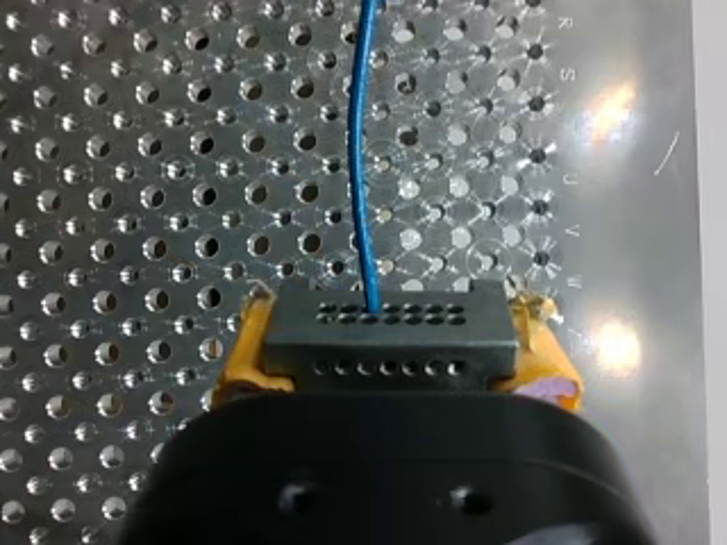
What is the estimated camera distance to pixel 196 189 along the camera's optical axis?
0.270m

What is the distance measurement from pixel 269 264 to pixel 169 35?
0.097m

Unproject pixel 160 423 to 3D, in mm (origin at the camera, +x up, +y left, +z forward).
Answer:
(-59, 79, 269)

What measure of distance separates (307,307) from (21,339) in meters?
0.195

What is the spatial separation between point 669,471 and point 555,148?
134 millimetres

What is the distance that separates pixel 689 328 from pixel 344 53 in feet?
0.567

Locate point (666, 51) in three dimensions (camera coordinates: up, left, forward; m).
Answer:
(0.087, -0.119, 0.265)

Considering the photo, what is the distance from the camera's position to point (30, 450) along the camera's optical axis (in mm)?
271

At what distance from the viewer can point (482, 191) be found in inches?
10.47

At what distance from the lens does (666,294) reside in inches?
10.37

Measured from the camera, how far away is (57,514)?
0.886 ft

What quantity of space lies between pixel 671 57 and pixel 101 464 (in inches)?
10.79

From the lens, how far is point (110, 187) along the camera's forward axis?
0.888 feet

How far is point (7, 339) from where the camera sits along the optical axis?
0.890 feet

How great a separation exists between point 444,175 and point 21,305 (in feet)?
0.566

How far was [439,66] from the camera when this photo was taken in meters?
0.267

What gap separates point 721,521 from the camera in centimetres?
26.5

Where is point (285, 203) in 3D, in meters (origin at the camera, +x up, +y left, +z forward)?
(0.027, 0.031, 0.268)
